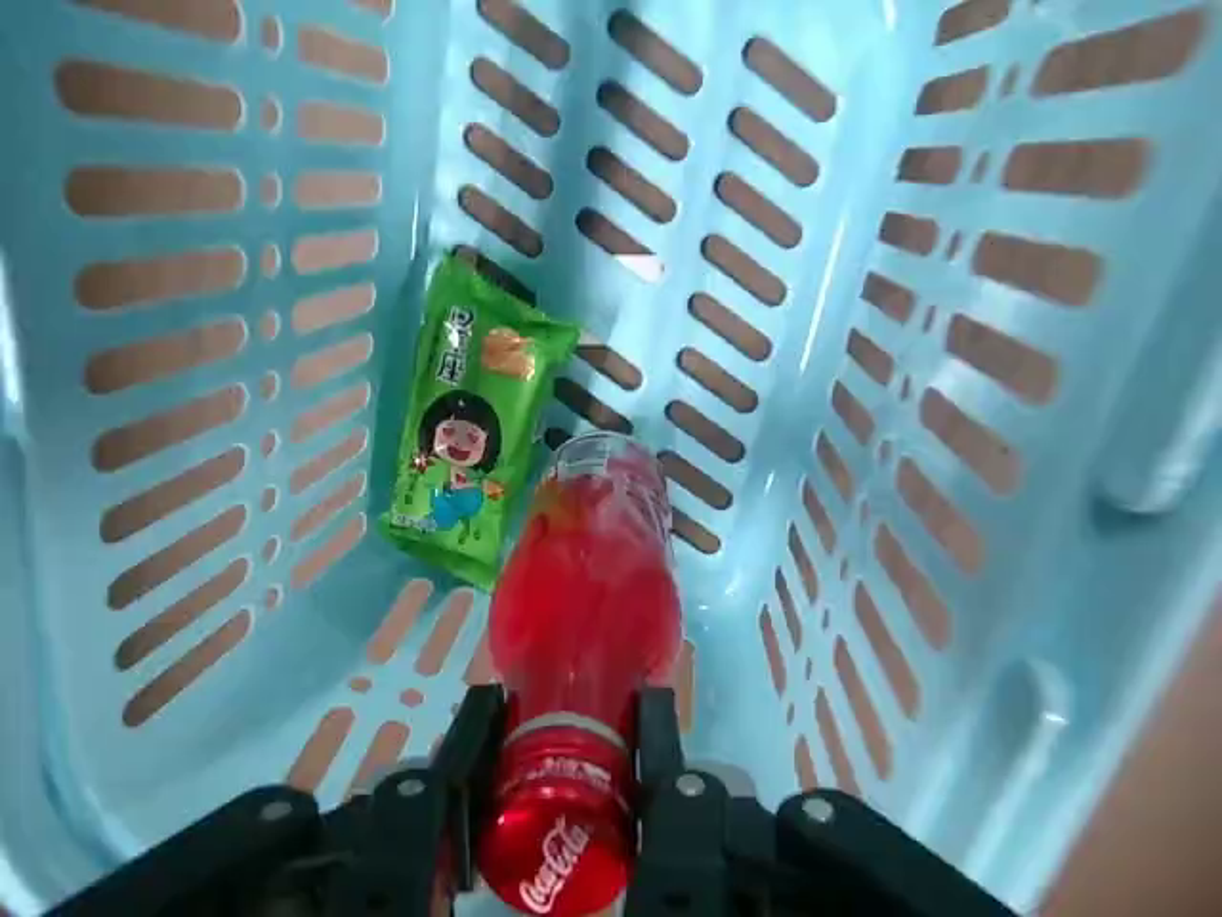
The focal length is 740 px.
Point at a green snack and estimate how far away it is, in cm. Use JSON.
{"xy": [489, 352], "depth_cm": 26.8}
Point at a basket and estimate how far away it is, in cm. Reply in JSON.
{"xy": [881, 256], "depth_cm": 24.8}
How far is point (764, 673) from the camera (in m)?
0.28
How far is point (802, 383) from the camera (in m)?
0.29
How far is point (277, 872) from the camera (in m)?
0.10
